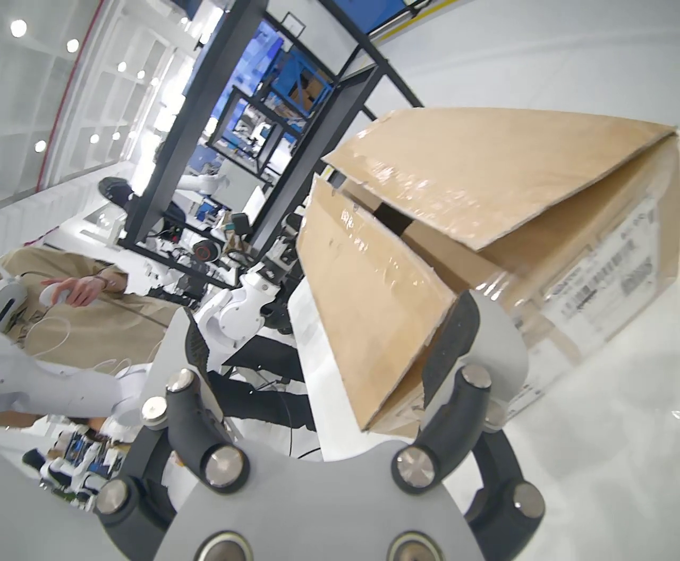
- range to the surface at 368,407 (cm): 17.9
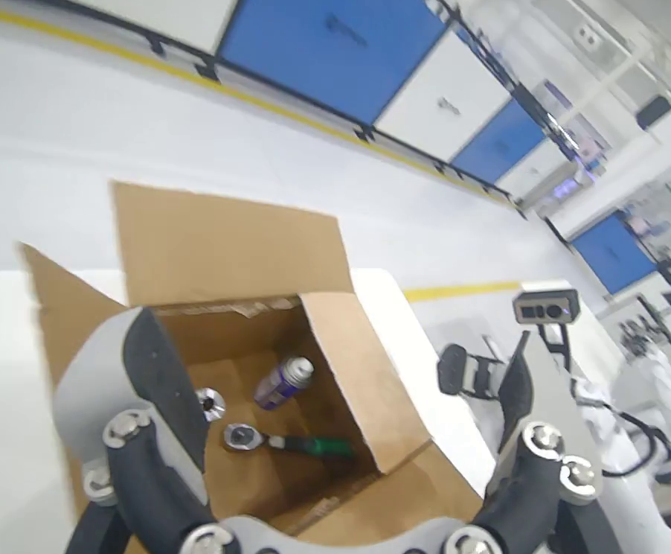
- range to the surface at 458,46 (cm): 289.0
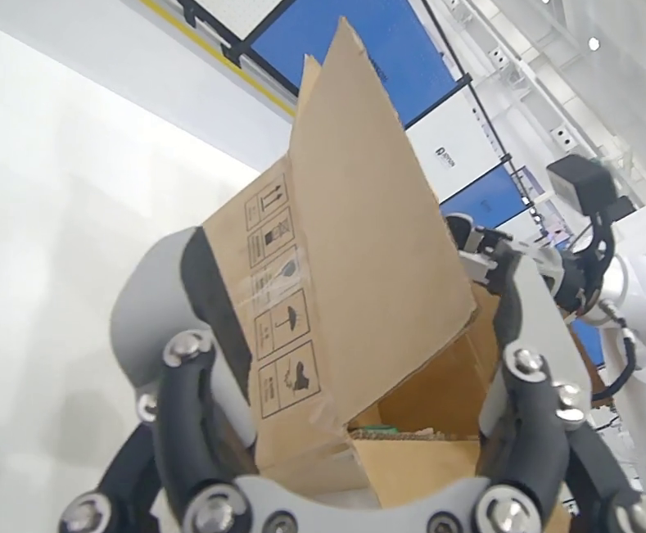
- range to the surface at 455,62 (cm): 284.5
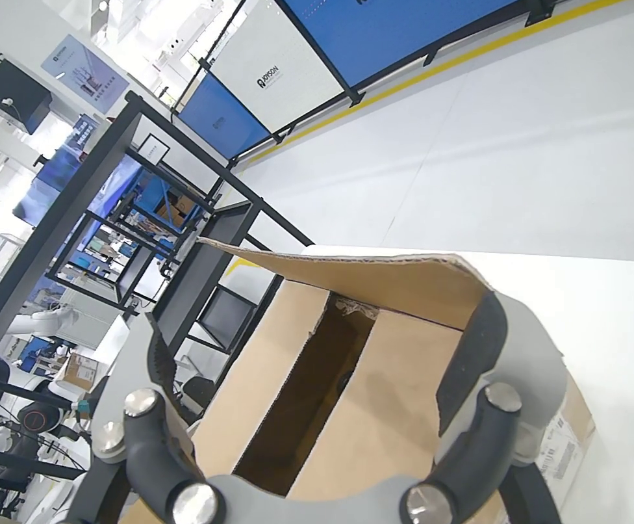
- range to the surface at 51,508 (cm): 37.1
